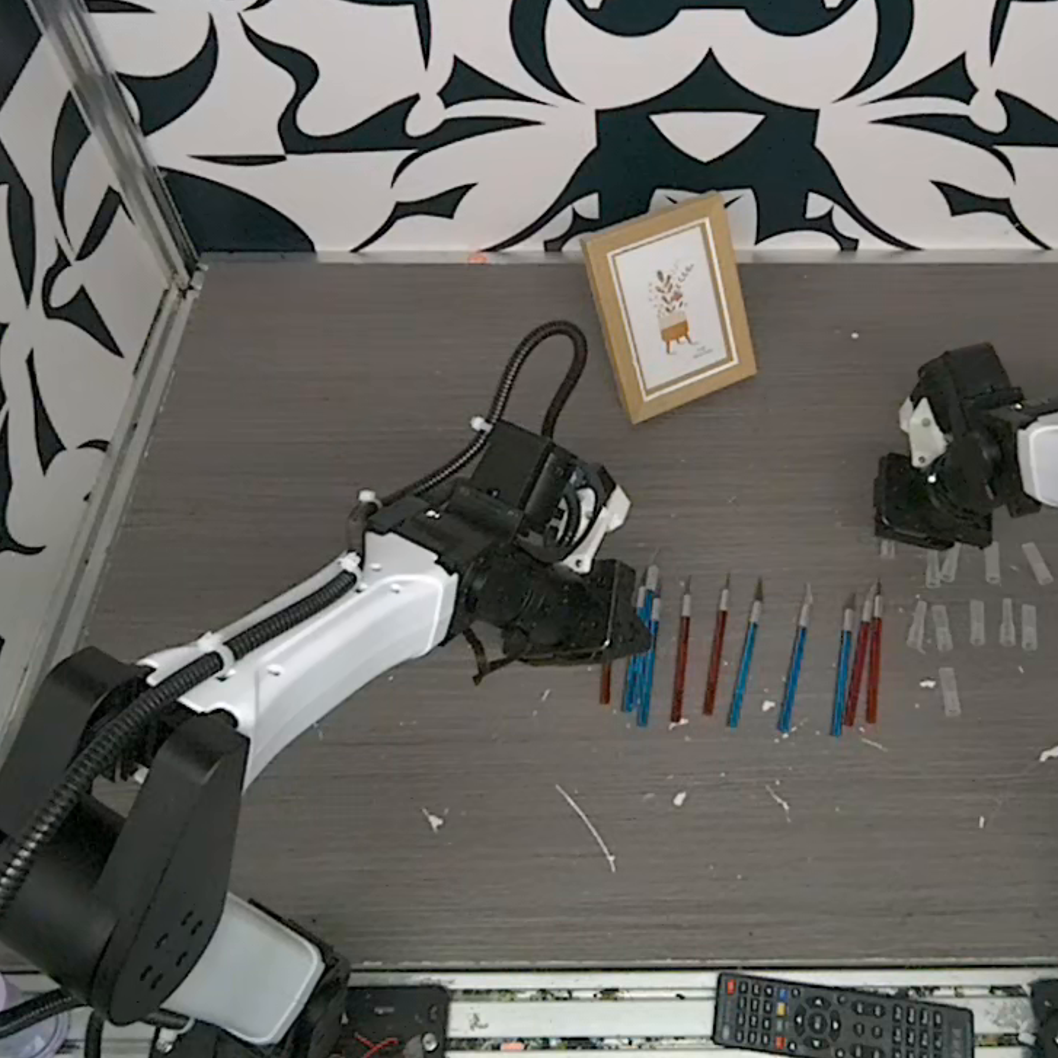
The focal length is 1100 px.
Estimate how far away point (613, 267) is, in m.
1.021
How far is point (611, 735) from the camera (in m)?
0.900
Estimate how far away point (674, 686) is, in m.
0.925
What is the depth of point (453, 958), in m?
0.794
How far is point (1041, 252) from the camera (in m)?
1.280
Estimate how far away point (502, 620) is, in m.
0.733
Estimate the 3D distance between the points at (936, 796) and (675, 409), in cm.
42.2
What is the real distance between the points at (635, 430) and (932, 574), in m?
0.310
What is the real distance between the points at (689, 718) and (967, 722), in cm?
22.7
